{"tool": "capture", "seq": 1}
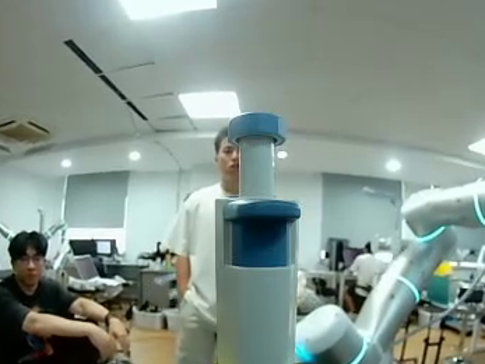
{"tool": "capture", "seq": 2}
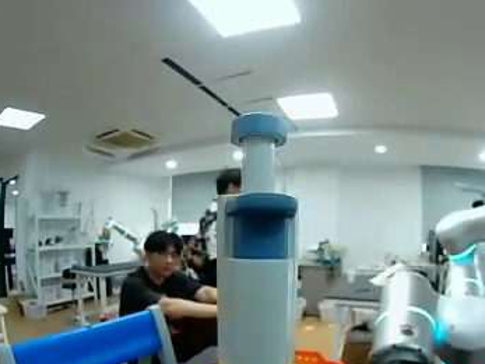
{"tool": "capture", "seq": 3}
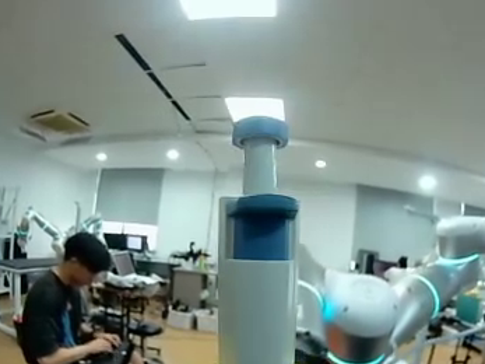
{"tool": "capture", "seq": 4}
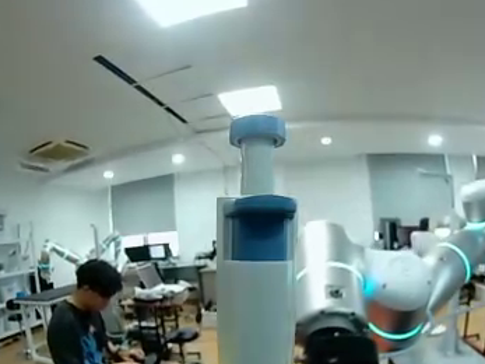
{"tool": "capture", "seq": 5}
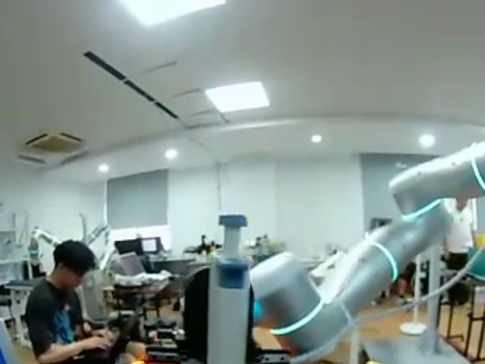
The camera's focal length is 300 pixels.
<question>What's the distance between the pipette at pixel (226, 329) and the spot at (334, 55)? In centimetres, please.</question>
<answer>270 cm</answer>
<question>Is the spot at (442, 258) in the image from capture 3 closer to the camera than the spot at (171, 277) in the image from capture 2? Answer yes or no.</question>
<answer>Yes</answer>
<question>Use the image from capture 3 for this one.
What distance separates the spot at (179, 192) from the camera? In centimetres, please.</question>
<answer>553 cm</answer>
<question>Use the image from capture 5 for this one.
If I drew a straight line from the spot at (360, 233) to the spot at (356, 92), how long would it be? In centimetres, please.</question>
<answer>287 cm</answer>
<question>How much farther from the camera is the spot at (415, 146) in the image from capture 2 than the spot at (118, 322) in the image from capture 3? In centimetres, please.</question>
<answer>166 cm</answer>
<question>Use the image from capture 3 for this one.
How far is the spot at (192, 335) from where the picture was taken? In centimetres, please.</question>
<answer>318 cm</answer>
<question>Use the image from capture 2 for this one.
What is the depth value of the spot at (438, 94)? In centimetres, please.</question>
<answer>253 cm</answer>
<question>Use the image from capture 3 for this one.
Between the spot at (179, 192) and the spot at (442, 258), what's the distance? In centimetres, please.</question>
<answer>525 cm</answer>
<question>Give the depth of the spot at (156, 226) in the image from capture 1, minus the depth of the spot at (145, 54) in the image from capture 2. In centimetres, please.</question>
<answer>305 cm</answer>
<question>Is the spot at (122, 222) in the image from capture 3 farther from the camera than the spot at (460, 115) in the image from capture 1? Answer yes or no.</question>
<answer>Yes</answer>
